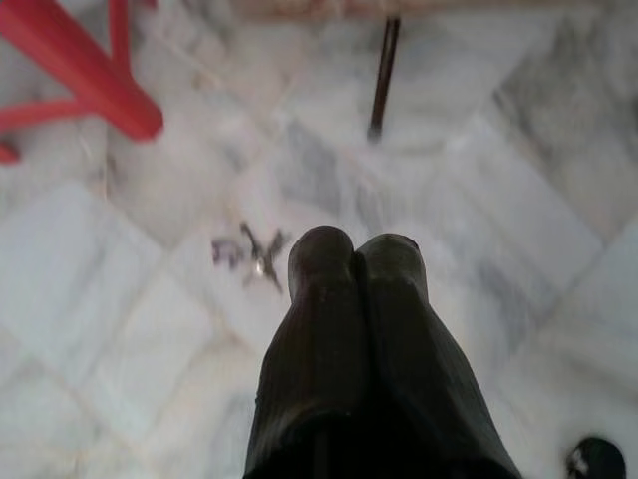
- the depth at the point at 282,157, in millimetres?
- 735 millimetres
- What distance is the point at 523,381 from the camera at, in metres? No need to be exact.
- 0.62 metres
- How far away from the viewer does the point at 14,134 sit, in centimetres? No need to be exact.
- 81 centimetres
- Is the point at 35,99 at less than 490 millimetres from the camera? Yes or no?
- no
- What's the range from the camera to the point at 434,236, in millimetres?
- 680 millimetres
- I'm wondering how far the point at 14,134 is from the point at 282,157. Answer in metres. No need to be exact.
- 0.56 metres
